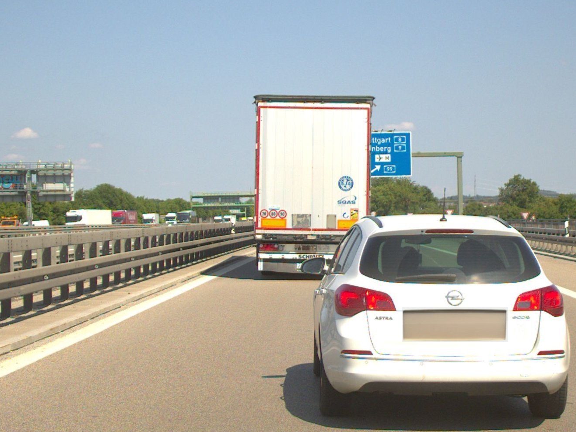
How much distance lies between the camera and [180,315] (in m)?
21.6

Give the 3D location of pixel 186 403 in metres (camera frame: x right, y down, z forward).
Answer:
(-0.80, 1.47, 11.82)

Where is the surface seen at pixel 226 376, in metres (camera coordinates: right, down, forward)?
(-0.56, 1.46, 13.72)

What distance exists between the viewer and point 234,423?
1078 centimetres

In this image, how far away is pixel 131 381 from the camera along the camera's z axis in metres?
13.3

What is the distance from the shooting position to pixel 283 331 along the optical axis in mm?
19044

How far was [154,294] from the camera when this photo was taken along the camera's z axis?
2574 cm

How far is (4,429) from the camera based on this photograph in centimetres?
1039

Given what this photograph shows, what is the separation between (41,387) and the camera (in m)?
12.8

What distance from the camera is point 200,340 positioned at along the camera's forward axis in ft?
57.5

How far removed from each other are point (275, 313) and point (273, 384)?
8862 millimetres

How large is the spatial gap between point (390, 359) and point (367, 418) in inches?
33.9

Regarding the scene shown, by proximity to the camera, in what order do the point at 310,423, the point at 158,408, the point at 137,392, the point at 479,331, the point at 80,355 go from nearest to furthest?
the point at 479,331
the point at 310,423
the point at 158,408
the point at 137,392
the point at 80,355

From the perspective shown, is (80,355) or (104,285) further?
(104,285)

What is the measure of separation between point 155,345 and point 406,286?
25.6 ft

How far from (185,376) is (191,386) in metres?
0.76

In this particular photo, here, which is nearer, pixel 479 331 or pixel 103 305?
pixel 479 331

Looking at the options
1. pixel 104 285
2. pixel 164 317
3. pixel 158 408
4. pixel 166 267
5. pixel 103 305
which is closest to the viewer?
pixel 158 408

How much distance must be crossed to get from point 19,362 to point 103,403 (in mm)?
3256

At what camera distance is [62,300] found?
2234 centimetres

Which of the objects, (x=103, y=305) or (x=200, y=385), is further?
(x=103, y=305)

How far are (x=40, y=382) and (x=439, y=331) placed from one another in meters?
4.87

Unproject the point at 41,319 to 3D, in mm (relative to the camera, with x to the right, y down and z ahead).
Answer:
(-3154, 1317, 19249)
